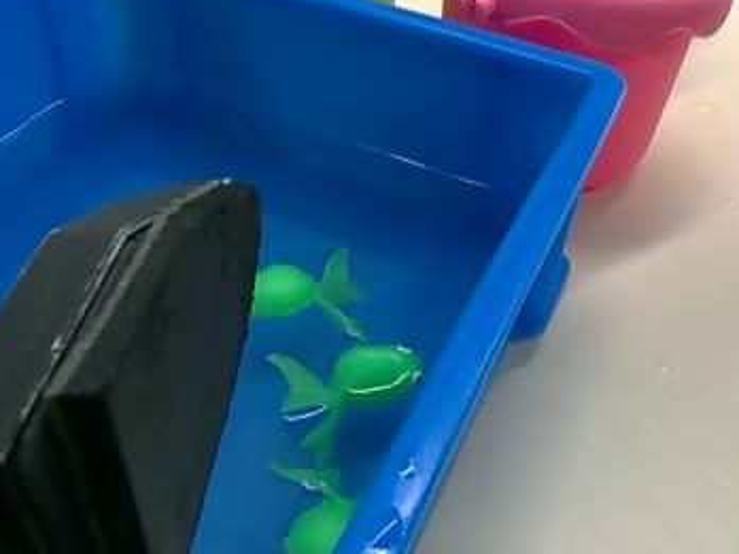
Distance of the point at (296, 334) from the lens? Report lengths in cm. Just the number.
25.6
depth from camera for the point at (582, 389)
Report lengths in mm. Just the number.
264
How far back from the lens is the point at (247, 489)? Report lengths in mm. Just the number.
215
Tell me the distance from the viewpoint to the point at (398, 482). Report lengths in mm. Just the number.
147
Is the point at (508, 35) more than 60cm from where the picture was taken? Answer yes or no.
no
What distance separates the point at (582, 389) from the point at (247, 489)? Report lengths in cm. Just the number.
11.1
